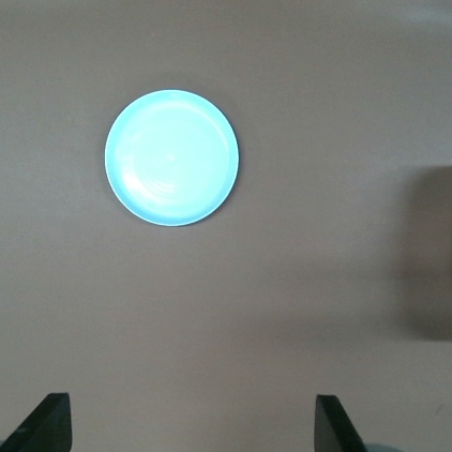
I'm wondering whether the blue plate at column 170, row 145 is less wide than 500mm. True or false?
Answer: true
